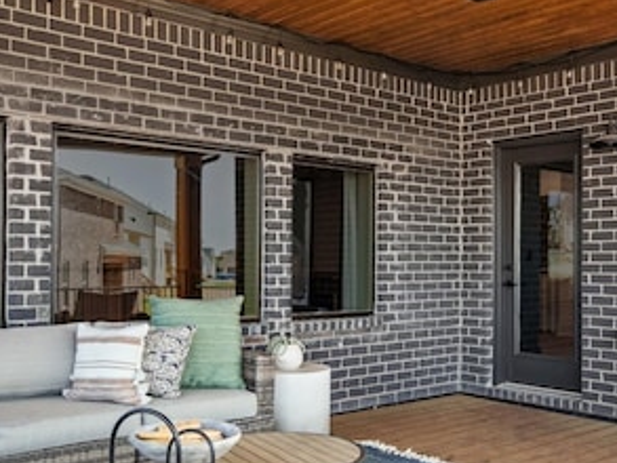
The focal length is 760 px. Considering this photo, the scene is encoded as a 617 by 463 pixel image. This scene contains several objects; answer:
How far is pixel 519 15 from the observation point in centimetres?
516

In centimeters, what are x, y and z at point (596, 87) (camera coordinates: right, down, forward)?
(225, -112, 576)

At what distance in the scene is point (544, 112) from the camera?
20.1ft

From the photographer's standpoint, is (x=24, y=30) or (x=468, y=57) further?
(x=468, y=57)

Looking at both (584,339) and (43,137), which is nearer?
(43,137)

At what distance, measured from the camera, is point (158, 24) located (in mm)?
5095

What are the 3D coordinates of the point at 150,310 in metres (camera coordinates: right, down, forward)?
(-1.00, 0.51, 4.89)

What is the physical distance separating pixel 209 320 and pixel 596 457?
98.6 inches

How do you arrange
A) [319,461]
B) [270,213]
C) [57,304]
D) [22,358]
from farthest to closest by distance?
[270,213], [57,304], [22,358], [319,461]

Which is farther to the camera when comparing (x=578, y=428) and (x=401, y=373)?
(x=401, y=373)

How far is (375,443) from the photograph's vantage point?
4.84 m

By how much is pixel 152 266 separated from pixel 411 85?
2754 millimetres

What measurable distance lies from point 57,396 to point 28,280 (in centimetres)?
82

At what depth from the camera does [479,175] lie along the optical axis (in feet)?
22.0

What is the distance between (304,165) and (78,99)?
1.81m

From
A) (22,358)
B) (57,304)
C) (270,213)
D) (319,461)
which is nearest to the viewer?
(319,461)

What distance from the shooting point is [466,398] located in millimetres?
6454

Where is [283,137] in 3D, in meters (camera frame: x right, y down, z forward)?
(-0.18, -0.70, 5.71)

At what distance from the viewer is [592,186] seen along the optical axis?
5.78m

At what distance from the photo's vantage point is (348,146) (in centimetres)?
607

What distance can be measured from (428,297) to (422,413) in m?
1.09

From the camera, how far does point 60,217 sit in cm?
479

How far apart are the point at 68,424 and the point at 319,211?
2.91 meters
